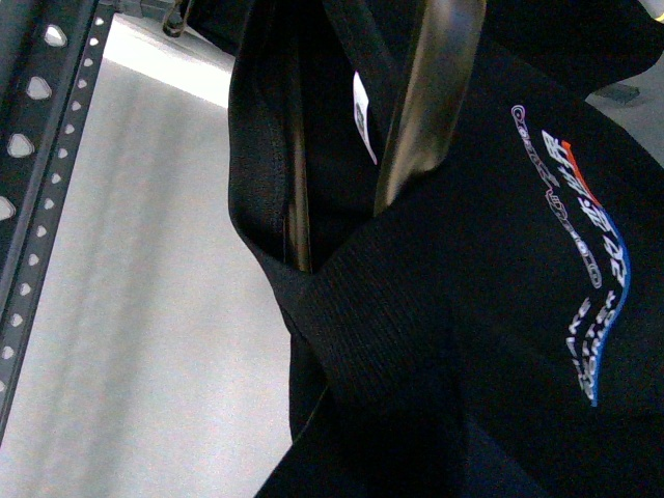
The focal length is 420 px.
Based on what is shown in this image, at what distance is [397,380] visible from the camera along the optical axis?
2.49 inches

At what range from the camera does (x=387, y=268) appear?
6.3 cm

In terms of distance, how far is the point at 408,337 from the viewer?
0.062 m

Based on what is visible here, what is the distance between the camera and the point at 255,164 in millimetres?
127

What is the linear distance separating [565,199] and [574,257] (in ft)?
0.152

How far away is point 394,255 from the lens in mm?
64

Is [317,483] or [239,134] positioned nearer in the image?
[317,483]

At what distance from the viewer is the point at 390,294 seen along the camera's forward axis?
0.063 m

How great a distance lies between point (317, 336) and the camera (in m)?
0.065

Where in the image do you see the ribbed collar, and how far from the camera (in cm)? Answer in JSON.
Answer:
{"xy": [353, 301], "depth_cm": 6.3}

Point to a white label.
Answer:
[363,130]

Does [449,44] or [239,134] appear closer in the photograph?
[449,44]

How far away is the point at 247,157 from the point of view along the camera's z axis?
0.127 m

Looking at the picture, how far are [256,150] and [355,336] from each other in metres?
0.083

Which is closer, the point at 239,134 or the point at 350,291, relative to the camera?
the point at 350,291

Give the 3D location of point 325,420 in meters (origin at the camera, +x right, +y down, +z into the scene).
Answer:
(-0.001, 0.025, 0.062)

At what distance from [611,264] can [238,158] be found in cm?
28.7

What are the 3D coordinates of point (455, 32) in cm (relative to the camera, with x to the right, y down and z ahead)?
(2.2, -4.0, 7.3)

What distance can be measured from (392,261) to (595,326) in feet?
0.895
